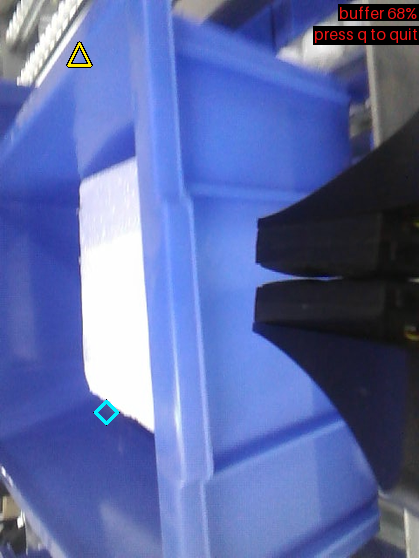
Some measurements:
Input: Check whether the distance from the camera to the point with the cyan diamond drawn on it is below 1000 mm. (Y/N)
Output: Y
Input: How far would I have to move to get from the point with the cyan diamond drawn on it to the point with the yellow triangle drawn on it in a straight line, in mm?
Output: 471 mm
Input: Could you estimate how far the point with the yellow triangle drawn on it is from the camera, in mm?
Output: 240 mm
